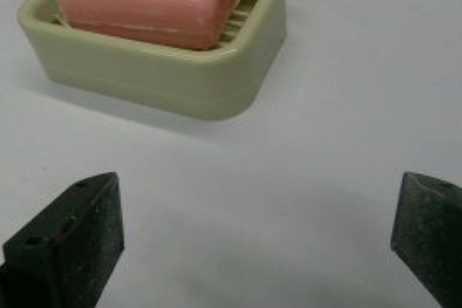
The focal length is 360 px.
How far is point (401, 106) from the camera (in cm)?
16.4
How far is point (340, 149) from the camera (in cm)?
15.5
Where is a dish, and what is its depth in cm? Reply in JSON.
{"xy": [159, 73], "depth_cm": 15.7}
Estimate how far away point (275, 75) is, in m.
0.182
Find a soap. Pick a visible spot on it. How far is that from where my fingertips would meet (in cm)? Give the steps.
Where the fingertips would meet: at (256, 201), depth ≈ 11.2 cm
Soap: at (148, 9), depth ≈ 15.6 cm
Ahead = object depth − fingertip depth = 15.6 − 11.2 = 4.4 cm
Right of the fingertips ≈ -4.3 cm
Down from the fingertips ≈ -8.1 cm
Distance = √(ahead² + right² + down²) = √(4.4² + (-4.3)² + (-8.1)²) = 10.2 cm
